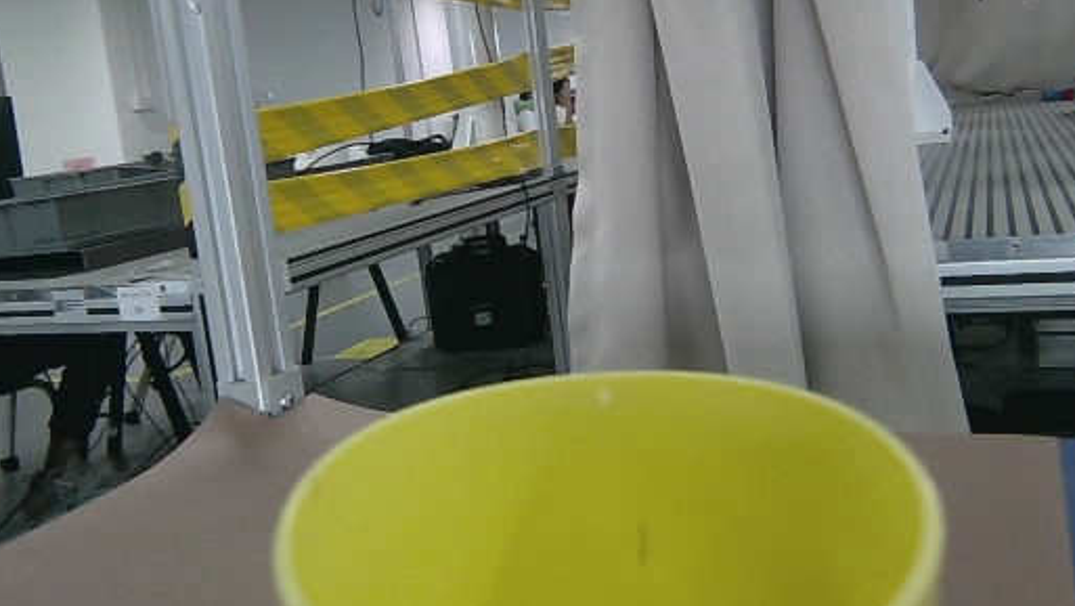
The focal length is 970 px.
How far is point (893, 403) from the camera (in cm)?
88.4
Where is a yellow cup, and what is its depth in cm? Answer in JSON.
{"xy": [673, 544], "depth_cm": 14.5}
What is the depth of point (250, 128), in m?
0.509
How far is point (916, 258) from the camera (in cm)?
85.9
